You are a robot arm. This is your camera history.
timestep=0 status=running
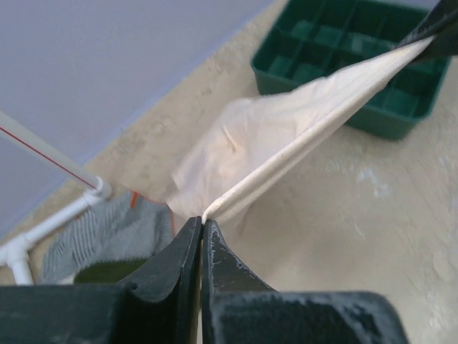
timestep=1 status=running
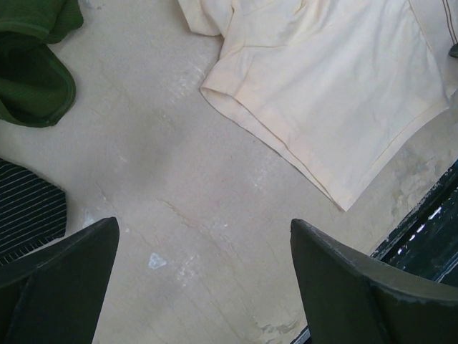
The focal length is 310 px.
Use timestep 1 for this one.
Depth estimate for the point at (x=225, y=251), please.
30.9 centimetres
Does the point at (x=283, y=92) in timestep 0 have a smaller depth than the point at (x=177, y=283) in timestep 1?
No
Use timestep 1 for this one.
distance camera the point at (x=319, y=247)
10.8 centimetres
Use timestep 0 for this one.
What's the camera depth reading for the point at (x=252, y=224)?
53.0 centimetres
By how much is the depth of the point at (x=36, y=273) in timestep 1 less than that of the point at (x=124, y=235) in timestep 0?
43.7 centimetres
